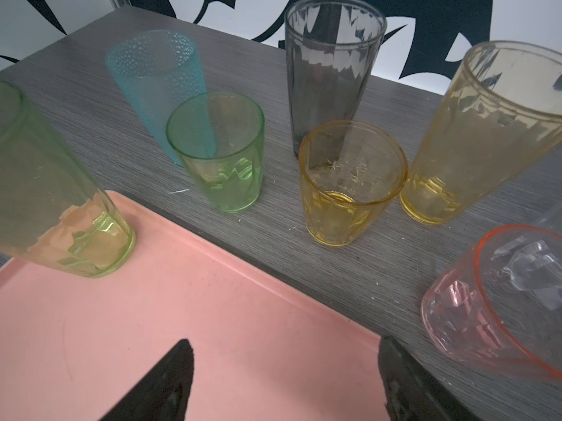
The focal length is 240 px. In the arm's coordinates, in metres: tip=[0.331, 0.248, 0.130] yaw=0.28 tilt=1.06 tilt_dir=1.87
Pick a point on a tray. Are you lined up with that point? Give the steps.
Tray: pixel (65, 336)
Where the gripper would land if lowered straight down: (288, 365)
Offset right in the picture ~ -0.190 m
Offset up in the picture ~ 0.019 m
Picture right, in the arm's axes = (cos(yaw), sin(yaw)) = (cos(0.28), sin(0.28)) = (0.961, 0.276)
Picture up, in the arm's axes = (-sin(yaw), cos(yaw)) = (-0.276, 0.961)
Move = offset right * picture right + offset up * picture up = -0.190 * (0.961, 0.276) + 0.019 * (-0.276, 0.961) = (-0.188, -0.034) m
New position = tip + move = (0.331, 0.248) + (-0.188, -0.034) = (0.143, 0.214) m
Length of the move = sqrt((-0.188)**2 + (-0.034)**2) = 0.191 m
Lined up (within 0.02 m)? 0.191 >= 0.02, so no
